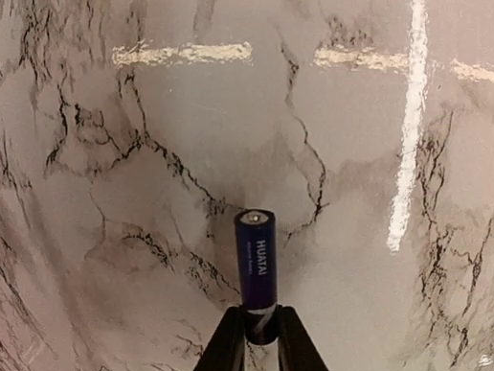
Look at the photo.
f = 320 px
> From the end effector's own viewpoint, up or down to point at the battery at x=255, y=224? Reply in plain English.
Looks like up.
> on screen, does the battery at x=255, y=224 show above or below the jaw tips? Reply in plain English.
In the photo, the battery at x=255, y=224 is above the jaw tips.
